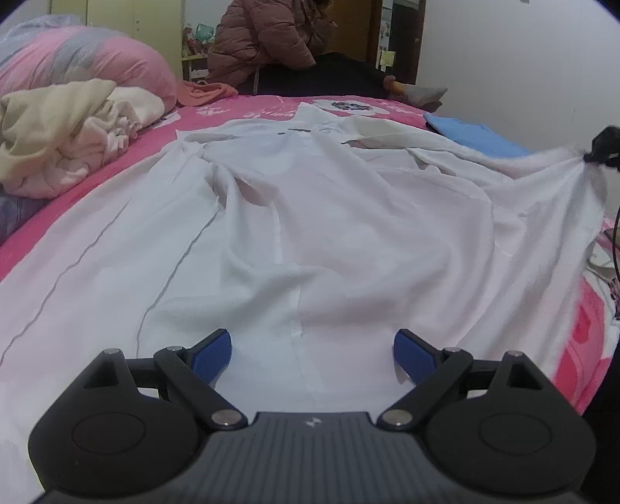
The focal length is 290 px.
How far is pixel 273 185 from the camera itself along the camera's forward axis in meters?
0.272

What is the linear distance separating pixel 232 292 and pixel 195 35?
92.20 inches

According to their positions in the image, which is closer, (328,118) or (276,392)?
(276,392)

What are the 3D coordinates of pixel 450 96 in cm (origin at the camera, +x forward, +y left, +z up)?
(147.1, -89.5, 109.1)

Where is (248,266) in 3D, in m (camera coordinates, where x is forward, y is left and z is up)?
(0.190, 0.042, 0.000)

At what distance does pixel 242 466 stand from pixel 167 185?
0.303 metres

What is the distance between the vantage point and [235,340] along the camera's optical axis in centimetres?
14.9

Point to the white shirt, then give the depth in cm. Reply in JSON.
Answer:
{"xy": [310, 217], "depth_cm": 24.9}

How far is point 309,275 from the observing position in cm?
18.9

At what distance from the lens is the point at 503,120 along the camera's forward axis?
1.179 metres

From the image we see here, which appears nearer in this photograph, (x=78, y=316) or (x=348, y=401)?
(x=348, y=401)

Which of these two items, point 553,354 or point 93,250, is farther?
point 93,250

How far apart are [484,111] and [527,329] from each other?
1689 millimetres

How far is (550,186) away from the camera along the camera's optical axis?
0.310 meters

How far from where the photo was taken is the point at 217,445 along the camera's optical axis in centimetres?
4.9

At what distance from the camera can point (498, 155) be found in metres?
0.491

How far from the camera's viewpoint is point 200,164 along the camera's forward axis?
0.287m

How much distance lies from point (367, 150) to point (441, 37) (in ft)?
5.967
